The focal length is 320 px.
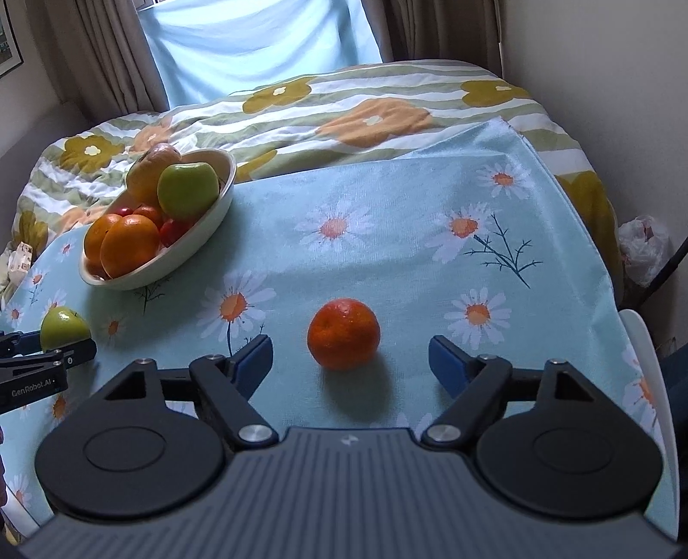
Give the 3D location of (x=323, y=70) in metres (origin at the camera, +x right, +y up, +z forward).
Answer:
(-0.115, 0.929, 1.335)

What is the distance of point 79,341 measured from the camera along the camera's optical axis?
7.35 inches

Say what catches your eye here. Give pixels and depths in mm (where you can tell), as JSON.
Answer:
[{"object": "bowl", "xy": [193, 245], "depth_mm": 236}, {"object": "flowered quilt", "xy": [345, 107], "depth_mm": 828}, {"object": "tangerine", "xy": [345, 332], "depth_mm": 153}, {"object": "white plastic bag", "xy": [642, 245]}, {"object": "light blue daisy cloth", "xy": [431, 267], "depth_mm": 205}]

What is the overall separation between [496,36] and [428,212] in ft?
4.179

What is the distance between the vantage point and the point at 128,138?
1.113 metres

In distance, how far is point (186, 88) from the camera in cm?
136.0

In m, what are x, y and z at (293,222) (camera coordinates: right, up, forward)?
(-0.044, 0.034, 0.260)

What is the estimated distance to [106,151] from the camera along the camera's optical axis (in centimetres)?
100.9

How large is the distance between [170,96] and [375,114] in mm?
1332

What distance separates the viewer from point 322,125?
30.79 inches

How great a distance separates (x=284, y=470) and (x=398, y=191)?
24.2 cm

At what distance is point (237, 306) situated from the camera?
0.703 feet

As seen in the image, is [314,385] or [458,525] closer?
[458,525]

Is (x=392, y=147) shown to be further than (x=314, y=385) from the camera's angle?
Yes

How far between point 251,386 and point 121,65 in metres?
1.779

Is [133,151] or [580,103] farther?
[133,151]

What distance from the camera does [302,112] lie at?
85.7 centimetres

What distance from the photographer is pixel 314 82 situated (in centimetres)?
97.8
